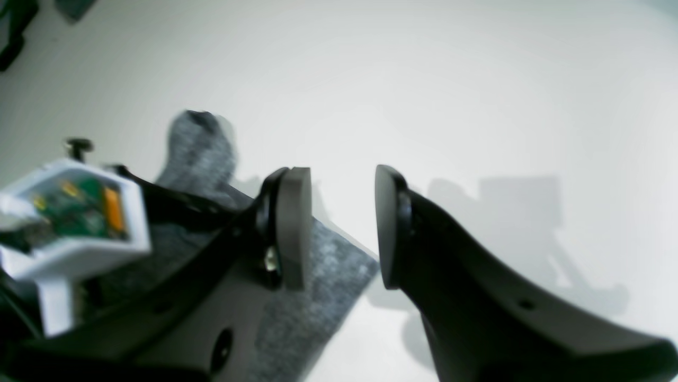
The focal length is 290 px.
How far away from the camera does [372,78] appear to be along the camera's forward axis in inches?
11.15

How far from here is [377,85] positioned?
27.8 centimetres

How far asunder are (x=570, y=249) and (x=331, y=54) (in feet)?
0.909

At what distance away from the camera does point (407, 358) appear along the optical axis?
20.8 centimetres

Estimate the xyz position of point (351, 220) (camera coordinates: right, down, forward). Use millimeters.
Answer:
(11, 25, 245)

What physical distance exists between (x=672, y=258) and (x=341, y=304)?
0.702 ft

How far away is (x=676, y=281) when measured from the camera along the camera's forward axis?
16.9 centimetres

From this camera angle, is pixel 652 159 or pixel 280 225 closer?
pixel 280 225

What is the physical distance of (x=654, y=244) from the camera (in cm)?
17.7

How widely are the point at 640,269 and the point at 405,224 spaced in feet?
0.637

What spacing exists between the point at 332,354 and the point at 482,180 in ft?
0.575

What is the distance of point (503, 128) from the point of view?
22.5cm

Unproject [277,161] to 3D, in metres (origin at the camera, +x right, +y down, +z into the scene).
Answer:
(-0.063, -0.031, 0.296)

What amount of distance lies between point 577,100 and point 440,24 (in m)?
0.134

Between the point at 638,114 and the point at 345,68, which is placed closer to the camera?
the point at 638,114

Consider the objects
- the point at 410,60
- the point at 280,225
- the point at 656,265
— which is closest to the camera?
the point at 280,225

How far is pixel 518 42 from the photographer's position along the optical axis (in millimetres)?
242

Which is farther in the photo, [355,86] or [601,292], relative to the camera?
[355,86]

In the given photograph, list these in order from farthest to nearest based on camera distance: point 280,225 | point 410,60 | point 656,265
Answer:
point 410,60
point 656,265
point 280,225

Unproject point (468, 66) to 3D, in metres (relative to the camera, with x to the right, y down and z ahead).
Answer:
(0.111, -0.108, 0.249)

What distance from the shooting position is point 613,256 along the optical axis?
0.596ft

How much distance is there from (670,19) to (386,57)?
0.215 meters

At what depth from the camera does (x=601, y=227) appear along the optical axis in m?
0.188
